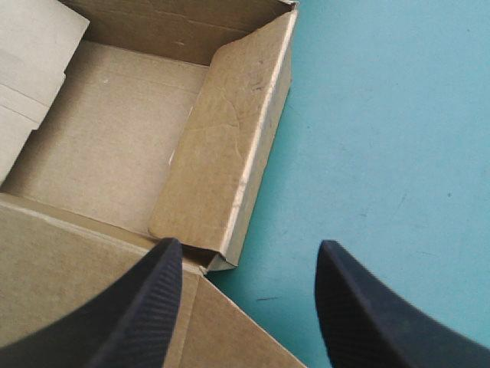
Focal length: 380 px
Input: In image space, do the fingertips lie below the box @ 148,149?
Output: Yes.
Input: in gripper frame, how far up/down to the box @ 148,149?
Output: It's 39 millimetres down.
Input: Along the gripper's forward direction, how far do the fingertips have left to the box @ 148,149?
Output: Roughly 236 millimetres ahead of the tips.
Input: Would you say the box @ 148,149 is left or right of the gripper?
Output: Left!
